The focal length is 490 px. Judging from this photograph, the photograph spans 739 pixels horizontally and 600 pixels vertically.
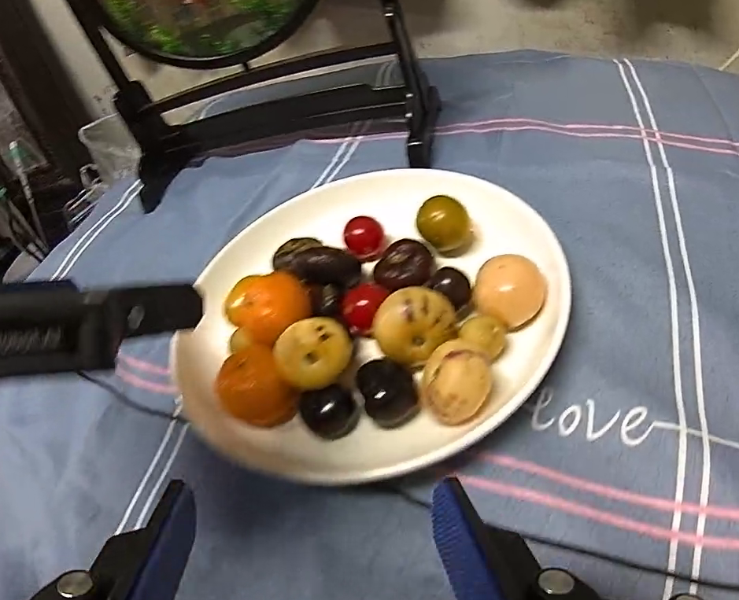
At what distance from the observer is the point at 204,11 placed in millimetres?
423

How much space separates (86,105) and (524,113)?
160.5 cm

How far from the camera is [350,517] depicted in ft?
0.75

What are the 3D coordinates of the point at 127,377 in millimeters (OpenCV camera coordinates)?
(-191, 58, 345)

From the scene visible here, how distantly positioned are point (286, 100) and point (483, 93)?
21.6 cm

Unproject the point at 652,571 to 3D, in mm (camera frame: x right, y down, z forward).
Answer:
(132, 114, 163)

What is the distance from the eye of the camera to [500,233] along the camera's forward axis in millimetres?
320

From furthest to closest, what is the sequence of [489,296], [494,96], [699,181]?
1. [494,96]
2. [699,181]
3. [489,296]

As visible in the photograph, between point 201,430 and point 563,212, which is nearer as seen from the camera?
point 201,430

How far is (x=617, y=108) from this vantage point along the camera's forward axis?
404 mm

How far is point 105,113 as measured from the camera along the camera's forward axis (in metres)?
1.46

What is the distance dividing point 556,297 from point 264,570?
0.22 meters

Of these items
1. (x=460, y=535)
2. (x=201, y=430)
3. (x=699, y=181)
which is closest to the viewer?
(x=460, y=535)

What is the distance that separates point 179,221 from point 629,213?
0.43 metres

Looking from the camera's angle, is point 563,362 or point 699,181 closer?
point 563,362

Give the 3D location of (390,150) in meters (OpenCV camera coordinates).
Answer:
(0.024, -0.153, 0.477)

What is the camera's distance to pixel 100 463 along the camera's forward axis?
291mm

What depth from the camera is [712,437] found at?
19.1cm

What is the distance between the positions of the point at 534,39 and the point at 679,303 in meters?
0.91

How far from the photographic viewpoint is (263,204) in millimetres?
461

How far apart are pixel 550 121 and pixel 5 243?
3014mm

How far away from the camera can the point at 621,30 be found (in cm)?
82.0

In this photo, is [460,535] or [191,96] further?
[191,96]
